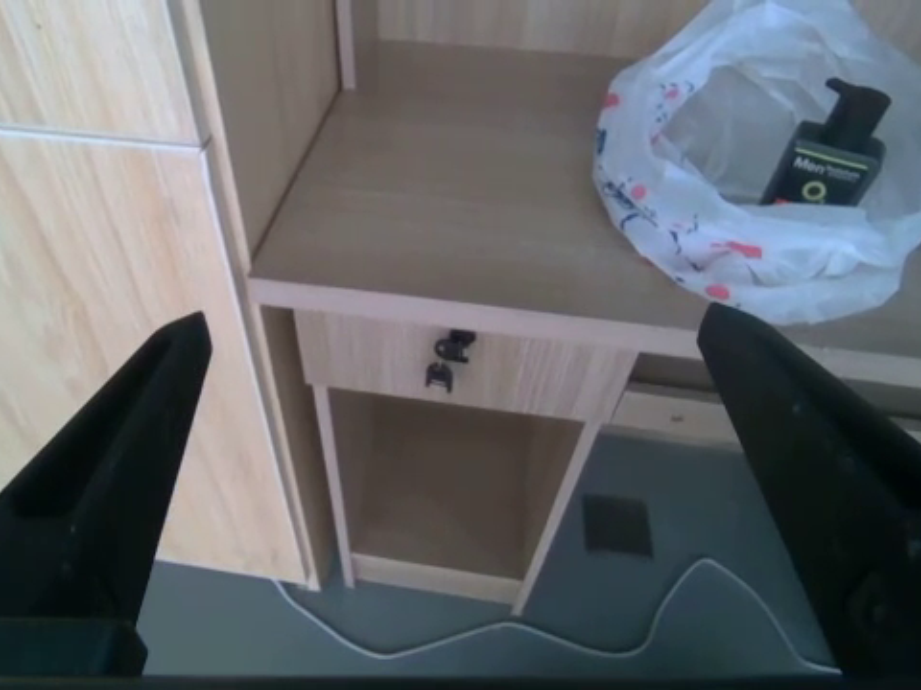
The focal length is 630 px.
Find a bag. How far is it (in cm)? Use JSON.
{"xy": [741, 230], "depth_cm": 44.7}
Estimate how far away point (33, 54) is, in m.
0.377
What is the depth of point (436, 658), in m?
0.943
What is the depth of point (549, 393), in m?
0.550
